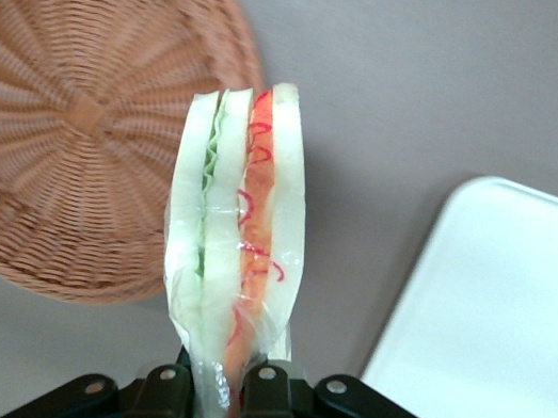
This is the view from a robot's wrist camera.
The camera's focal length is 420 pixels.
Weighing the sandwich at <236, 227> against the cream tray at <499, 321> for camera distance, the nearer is the sandwich.
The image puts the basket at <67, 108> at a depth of 32.9 centimeters.
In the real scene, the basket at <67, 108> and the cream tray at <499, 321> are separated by 40.5 centimeters, point to point.
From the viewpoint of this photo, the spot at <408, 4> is 30.3 centimeters away.
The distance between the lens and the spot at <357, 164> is 33.7 centimeters.
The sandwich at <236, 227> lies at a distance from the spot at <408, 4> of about 25.3 centimeters.
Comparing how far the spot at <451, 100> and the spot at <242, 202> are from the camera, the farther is the spot at <451, 100>.
